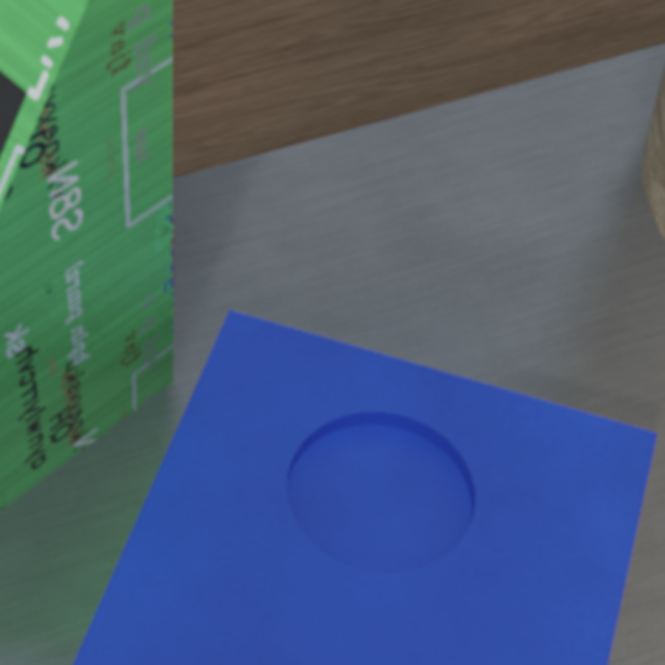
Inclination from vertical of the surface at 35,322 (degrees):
0
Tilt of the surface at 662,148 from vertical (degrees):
3
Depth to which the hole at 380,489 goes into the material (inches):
0.2
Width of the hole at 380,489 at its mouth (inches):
1.7
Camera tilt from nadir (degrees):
38
